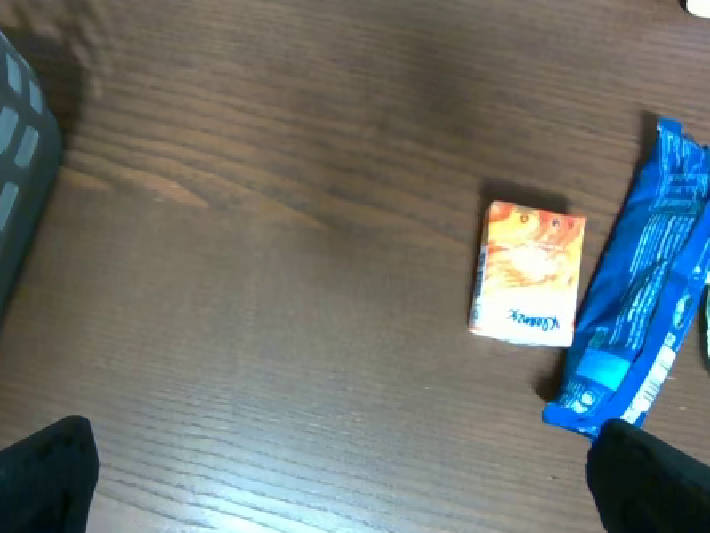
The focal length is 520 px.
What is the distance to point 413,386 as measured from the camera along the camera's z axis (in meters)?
0.31

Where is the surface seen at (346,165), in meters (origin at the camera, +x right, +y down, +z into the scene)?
(-0.006, -0.064, 0.328)

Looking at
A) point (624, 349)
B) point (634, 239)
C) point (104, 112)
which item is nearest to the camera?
point (624, 349)

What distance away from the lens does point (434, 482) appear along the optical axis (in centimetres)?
30.2

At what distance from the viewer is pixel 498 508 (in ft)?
0.99

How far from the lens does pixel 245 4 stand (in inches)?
13.48

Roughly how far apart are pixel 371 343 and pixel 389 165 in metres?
0.11

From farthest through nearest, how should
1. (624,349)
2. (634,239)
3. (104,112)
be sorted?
(104,112) → (634,239) → (624,349)

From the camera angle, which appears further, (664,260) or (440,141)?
(440,141)

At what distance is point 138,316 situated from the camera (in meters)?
0.31

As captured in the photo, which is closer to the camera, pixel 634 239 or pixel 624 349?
pixel 624 349

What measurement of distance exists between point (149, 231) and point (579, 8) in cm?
31.7

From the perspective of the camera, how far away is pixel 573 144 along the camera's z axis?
0.33 m

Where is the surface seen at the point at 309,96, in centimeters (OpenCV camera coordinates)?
(-3.0, -10.9, 33.4)

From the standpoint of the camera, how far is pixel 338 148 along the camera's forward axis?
0.33 metres

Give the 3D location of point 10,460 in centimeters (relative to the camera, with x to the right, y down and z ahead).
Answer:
(-5.2, 2.9, 7.6)

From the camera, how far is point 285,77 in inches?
13.20

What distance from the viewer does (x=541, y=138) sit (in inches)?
13.12

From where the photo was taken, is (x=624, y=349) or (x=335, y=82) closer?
(x=624, y=349)

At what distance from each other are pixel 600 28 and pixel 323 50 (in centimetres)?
18.4

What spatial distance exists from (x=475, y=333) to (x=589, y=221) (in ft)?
0.33

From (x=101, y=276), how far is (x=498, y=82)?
0.917 feet

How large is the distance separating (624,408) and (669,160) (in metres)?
0.15
